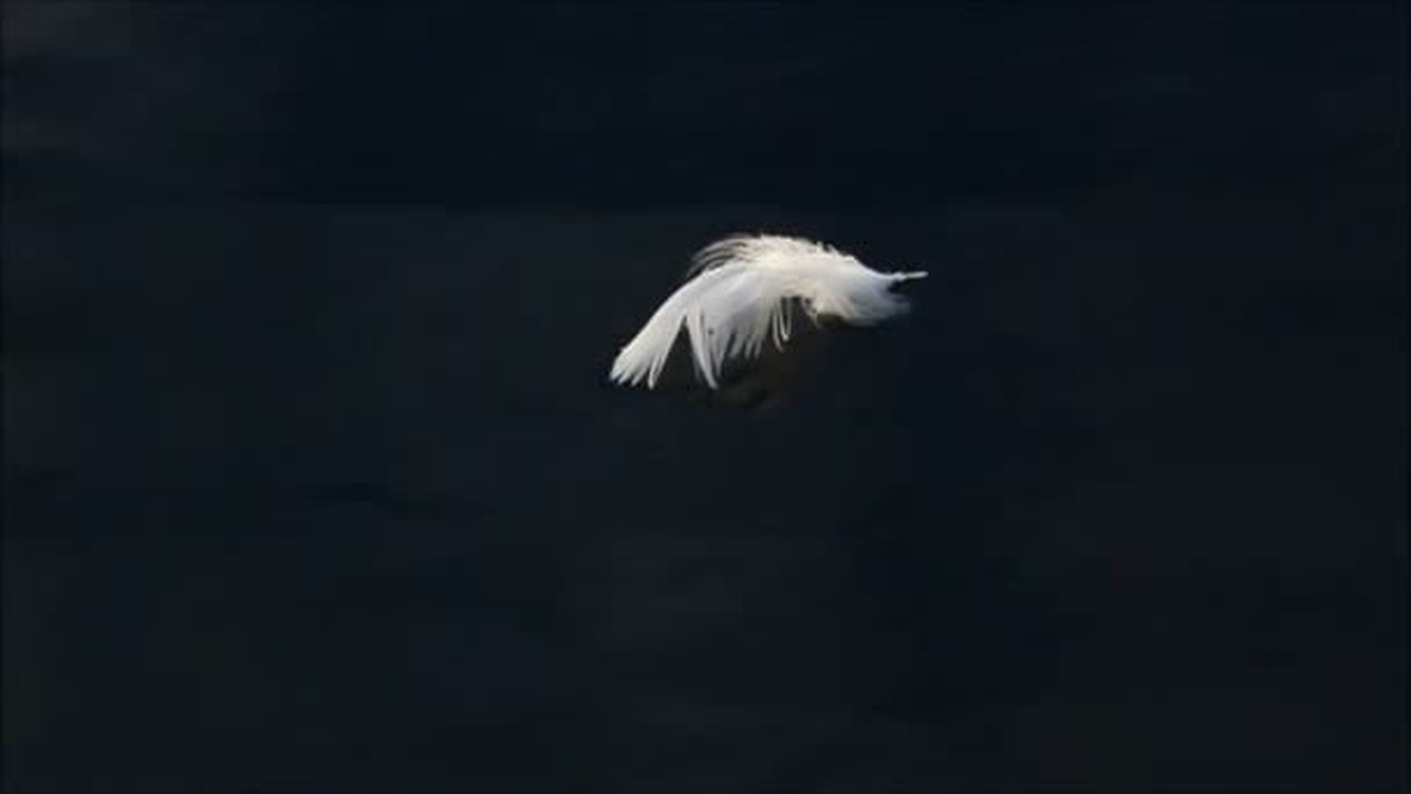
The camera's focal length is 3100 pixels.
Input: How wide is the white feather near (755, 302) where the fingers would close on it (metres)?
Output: 0.029
